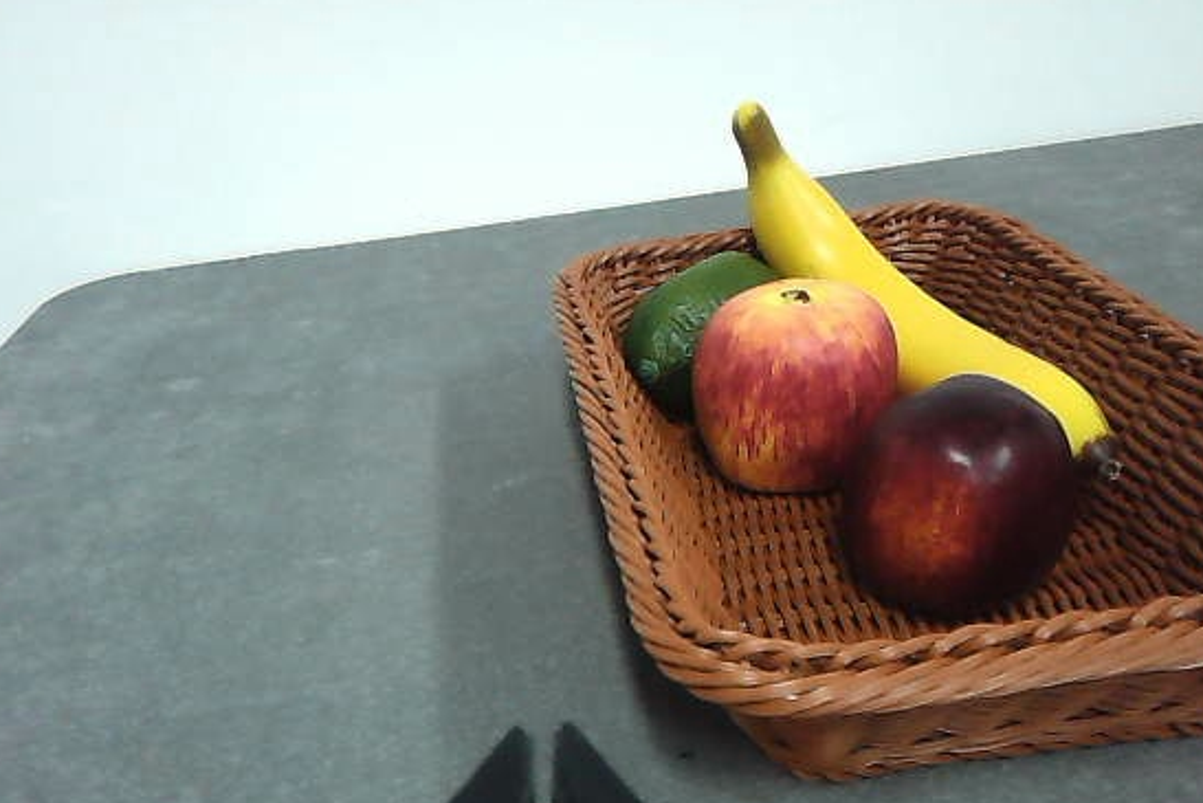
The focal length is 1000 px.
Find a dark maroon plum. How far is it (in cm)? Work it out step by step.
Location: (957, 493)
Edges: (892, 604), (1026, 397)
Size in the image = sqrt((1026 - 892)**2 + (604 - 397)**2) = 247 px
Real size ~ 6.7 cm
Depth = focal length * real size / size in the image = 1000 * 6.7 / 247 = 27.1 cm
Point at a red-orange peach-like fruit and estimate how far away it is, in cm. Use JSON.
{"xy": [792, 383], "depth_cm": 32.1}
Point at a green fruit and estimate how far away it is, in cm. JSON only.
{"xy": [687, 322], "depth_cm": 38.6}
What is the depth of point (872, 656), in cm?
20.9
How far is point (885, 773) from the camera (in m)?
0.262
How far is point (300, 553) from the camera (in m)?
0.380
